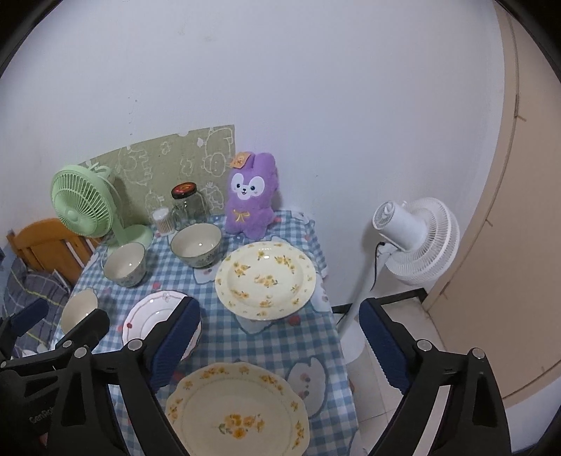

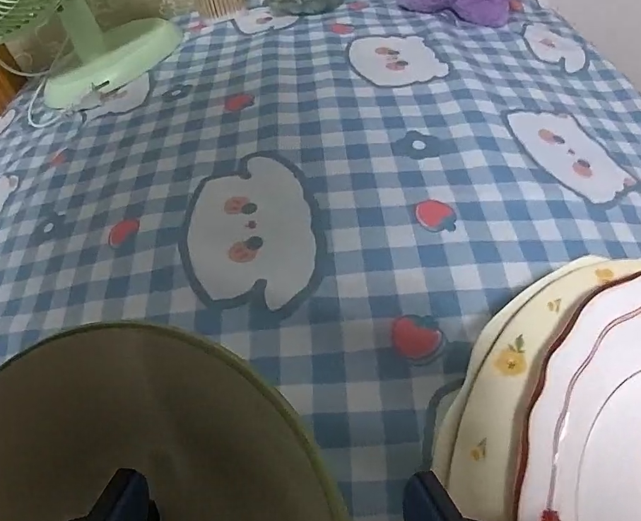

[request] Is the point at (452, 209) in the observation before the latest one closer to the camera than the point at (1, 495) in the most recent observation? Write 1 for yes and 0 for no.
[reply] 0
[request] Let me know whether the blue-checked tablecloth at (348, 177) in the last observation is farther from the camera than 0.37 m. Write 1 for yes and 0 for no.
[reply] 0
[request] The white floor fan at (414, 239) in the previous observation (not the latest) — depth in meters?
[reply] Approx. 0.539 m.
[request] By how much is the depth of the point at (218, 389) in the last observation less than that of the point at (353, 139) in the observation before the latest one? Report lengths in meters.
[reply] 0.453 m.
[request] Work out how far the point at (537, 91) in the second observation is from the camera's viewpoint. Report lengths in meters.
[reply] Approx. 0.316 m.
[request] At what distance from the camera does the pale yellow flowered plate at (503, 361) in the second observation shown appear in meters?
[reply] Approx. 0.142 m.
